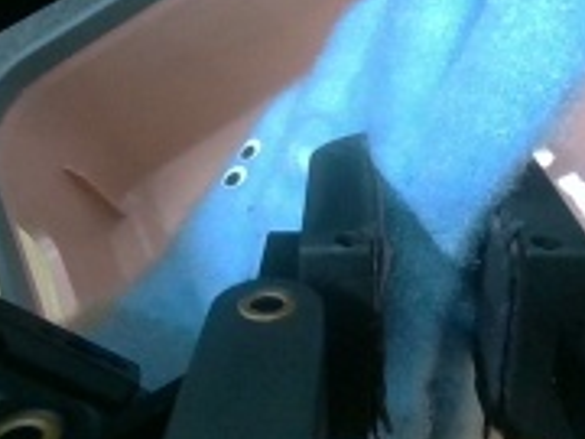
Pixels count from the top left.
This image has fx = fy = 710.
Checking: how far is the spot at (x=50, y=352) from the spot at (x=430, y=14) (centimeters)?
About 6.4 centimeters
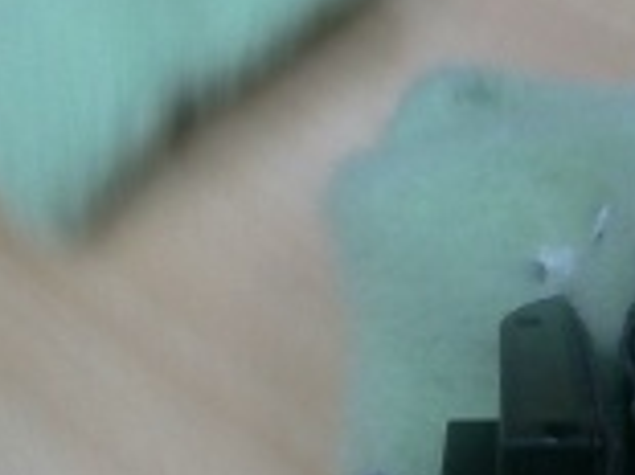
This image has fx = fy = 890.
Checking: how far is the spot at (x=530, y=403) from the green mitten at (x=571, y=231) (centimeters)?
About 2.7 centimeters
